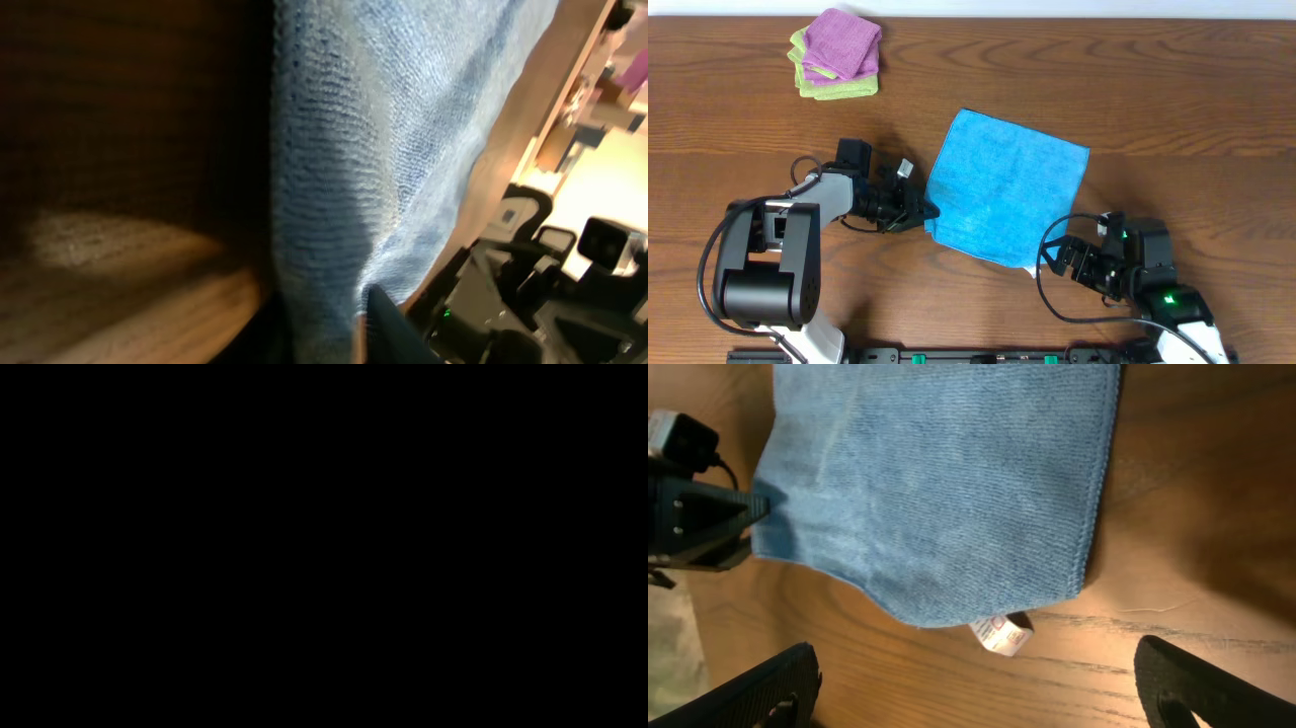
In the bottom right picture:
How wide is the white tag at [999, 634], for grasping purposes?
Answer:
28 mm
Checking: how far is the white tag at [999, 634] from my camera right now?
A. 159 mm
B. 323 mm
Answer:
A
